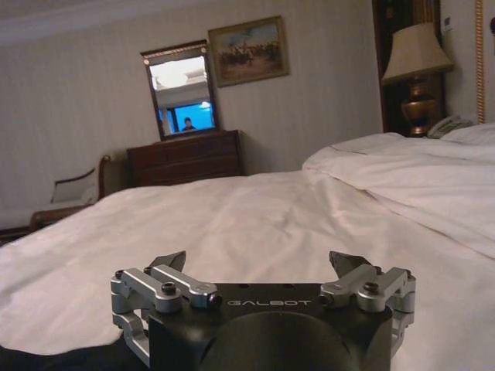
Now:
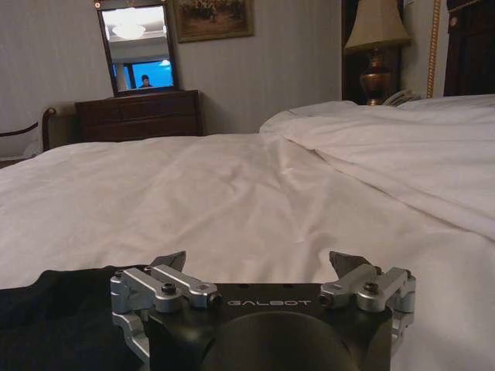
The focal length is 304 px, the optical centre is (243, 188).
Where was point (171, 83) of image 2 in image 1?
[212, 125]
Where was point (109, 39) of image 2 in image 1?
[156, 89]
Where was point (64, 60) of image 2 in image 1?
[117, 112]
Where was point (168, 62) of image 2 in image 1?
[208, 104]
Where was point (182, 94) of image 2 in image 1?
[223, 135]
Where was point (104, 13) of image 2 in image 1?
[151, 67]
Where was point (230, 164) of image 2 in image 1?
[280, 208]
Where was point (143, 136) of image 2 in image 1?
[188, 176]
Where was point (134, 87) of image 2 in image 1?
[178, 130]
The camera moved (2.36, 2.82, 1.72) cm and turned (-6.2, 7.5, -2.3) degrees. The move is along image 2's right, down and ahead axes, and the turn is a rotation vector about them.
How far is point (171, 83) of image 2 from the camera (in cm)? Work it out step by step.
Same point in image 1: (212, 125)
Lens distortion: small
Without the rotation = (212, 125) rotated by (6.2, -7.5, 2.3) degrees = (173, 86)
Disparity in y = 86 - 83 = 3 px, too small to triangulate
Depth ≈ 324.6 cm
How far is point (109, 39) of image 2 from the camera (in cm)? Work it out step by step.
Same point in image 1: (156, 89)
Lens distortion: small
Without the rotation = (156, 89) rotated by (6.2, -7.5, 2.3) degrees = (111, 41)
Disparity in x = 111 - 109 = 2 px, too small to triangulate
Depth ≈ 308.4 cm
